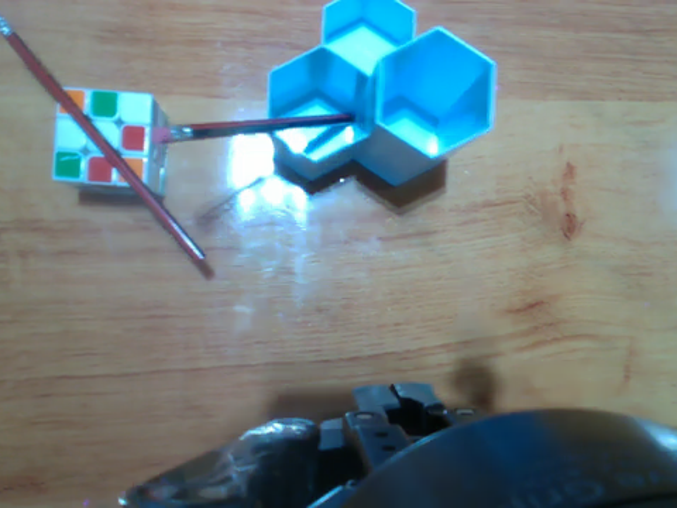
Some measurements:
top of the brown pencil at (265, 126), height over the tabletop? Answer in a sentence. The top of the brown pencil at (265, 126) is 15.6 centimeters above the tabletop.
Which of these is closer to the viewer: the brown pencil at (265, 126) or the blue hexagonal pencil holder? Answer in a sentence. Comparing the brown pencil at (265, 126) and the blue hexagonal pencil holder, the smaller distance from the camera belongs to the brown pencil.
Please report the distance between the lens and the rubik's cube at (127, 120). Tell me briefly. The depth of the rubik's cube at (127, 120) is 37.3 centimeters.
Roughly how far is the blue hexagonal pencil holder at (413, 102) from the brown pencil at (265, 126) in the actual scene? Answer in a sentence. The real-world distance between the blue hexagonal pencil holder at (413, 102) and the brown pencil at (265, 126) is approximately 12.6 centimeters.
